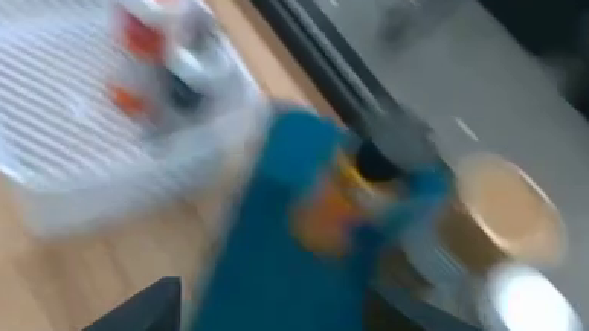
<question>Which one is more distant from the lens: the point at (566, 246) or the point at (521, 205)? Tell me briefly.</question>
<answer>The point at (566, 246) is the farther one.</answer>
<question>Is the point at (392, 58) or the point at (183, 44) the nearer one? Tell me briefly.</question>
<answer>It looks like the point at (183, 44) is nearer.</answer>
<question>Which one is more in the foreground, the point at (431, 52) or the point at (135, 261)? Tell me briefly.</question>
<answer>the point at (135, 261)</answer>
<question>How much is the distance from the point at (135, 261) to the point at (566, 246), in centimetres? Tell me briefly.</question>
<answer>That's roughly 174.1 centimetres.</answer>
